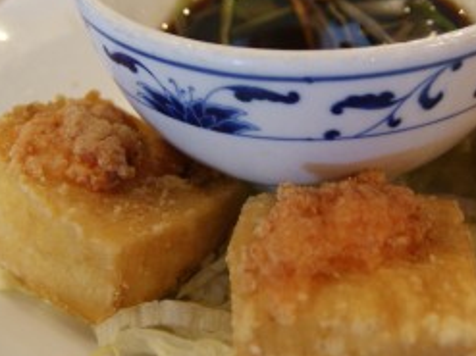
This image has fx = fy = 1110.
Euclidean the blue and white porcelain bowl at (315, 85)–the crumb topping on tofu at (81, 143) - 2.3 inches
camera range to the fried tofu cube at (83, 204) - 9.4 inches
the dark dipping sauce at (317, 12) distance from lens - 11.2 inches
